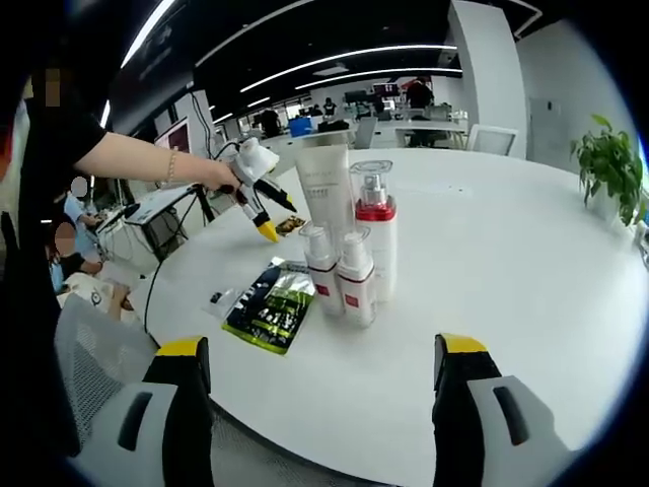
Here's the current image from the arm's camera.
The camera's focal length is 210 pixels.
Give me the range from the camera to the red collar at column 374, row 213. It's 188 millimeters away.
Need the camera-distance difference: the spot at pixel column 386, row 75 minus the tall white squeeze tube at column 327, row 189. The gap is 4003 millimeters.
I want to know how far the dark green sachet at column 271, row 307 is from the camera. 282 millimeters from the camera.
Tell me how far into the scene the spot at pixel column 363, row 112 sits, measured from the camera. It's roughly 4536 millimeters from the lens.
